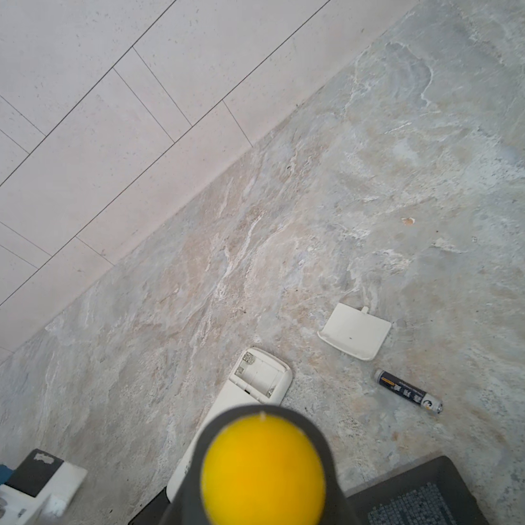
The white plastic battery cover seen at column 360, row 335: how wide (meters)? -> 0.046 m.
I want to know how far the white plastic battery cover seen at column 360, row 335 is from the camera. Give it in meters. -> 0.254 m.
